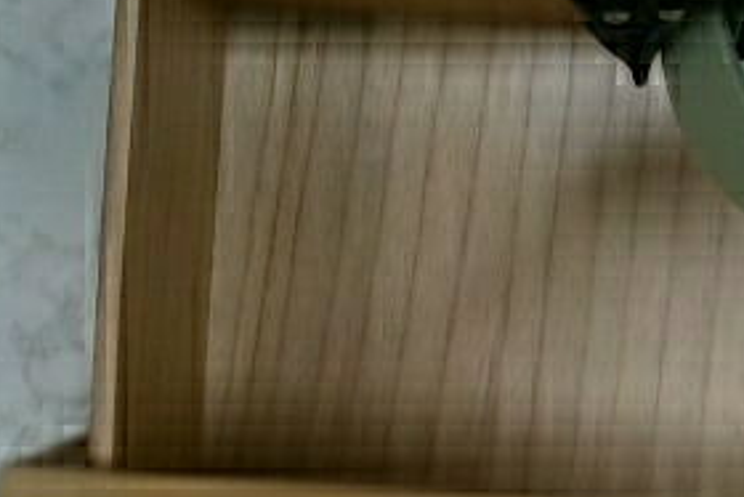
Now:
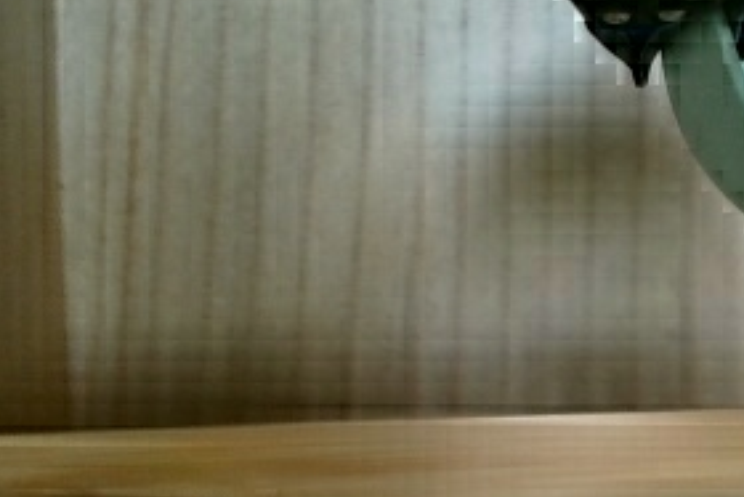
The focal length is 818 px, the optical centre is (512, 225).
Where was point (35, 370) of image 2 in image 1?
[181, 415]
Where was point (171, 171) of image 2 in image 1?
[302, 253]
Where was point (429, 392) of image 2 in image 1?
[504, 456]
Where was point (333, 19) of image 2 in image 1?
[444, 131]
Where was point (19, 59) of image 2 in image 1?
[191, 163]
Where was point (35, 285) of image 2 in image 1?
[187, 344]
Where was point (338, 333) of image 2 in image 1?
[428, 403]
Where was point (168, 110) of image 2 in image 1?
[304, 202]
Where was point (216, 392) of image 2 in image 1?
[322, 444]
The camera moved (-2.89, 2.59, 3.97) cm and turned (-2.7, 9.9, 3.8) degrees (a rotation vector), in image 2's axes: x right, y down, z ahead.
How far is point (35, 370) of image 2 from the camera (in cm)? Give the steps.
Match in image 1: (181, 415)
Lens distortion: small
With the camera's turn undone = (181, 415) rotated by (2.7, -9.9, -3.8) degrees = (21, 418)
Shift in y = 418 - 370 = 48 px
Pixels from centre = 418 - 225 = 193 px
Depth = (focal length × move down - pixels from centre × move ahead) / shift = (818 × 2.59 - 193 × 3.97) / 48 = (2118.62 - 766.21) / 48 = 1352.41 / 48 = 28.2 cm
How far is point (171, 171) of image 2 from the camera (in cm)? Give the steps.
Match in image 1: (302, 253)
Lens distortion: small
With the camera's turn undone = (302, 253) rotated by (2.7, -9.9, -3.8) degrees = (144, 235)
Shift in y = 235 - 171 = 64 px
Pixels from centre = 235 - 225 = 10 px
Depth = (focal length × move down - pixels from centre × move ahead) / shift = (818 × 2.59 - 10 × 3.97) / 64 = (2118.62 - 39.7) / 64 = 2078.92 / 64 = 32.5 cm
